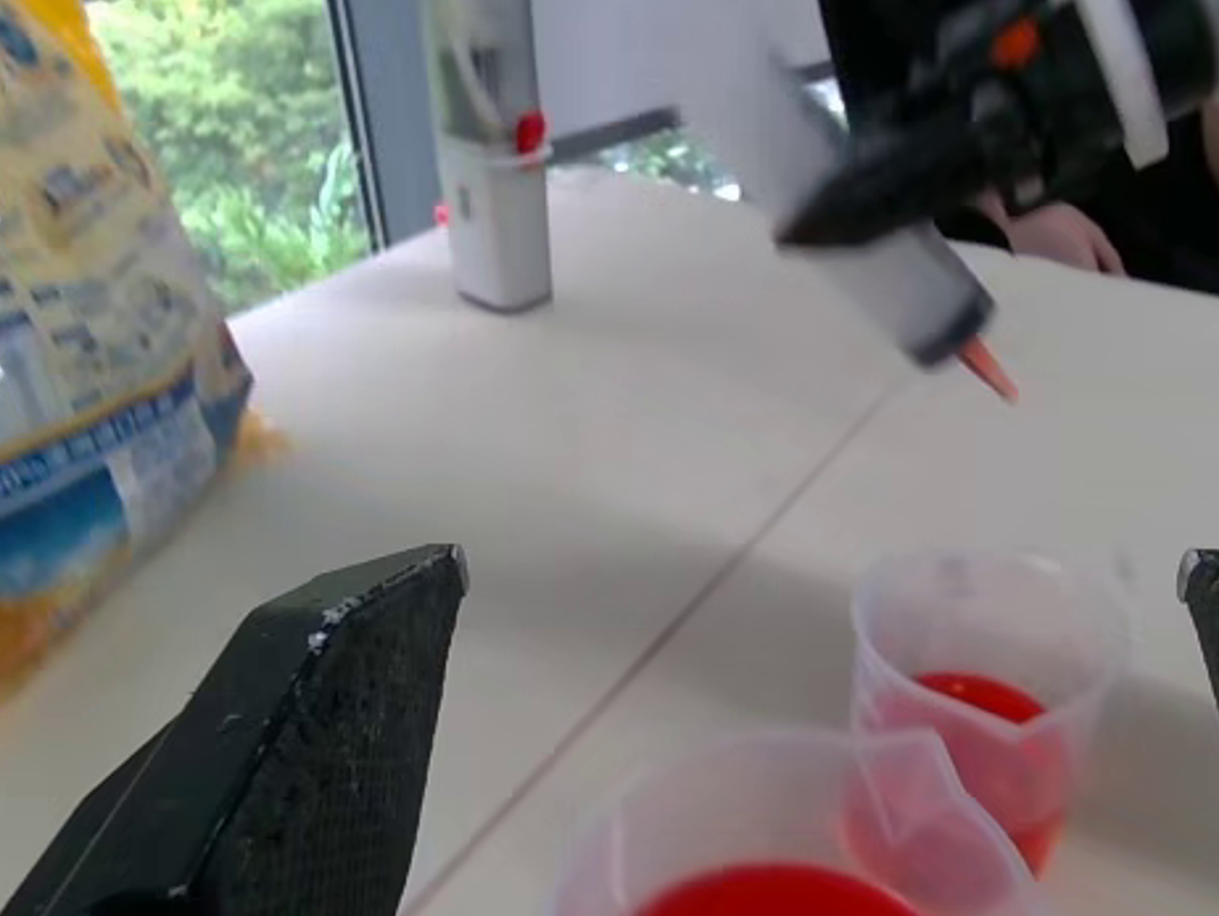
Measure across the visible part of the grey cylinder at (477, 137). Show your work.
Real size ~ 6.1 cm
Opposite edges: (439, 142), (547, 130)
Apparent size = sqrt((547 - 439)**2 + (142 - 130)**2) = 109 px
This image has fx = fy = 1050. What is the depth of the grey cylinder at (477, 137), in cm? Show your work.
Depth = focal length * real size / apparent size = 1050 * 6.1 / 109 = 58.8 cm
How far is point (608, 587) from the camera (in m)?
0.413
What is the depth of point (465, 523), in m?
0.442
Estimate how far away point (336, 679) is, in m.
0.072
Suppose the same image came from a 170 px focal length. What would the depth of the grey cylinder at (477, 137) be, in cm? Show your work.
Depth = focal length * real size / apparent size = 170 * 6.1 / 109 = 9.5 cm
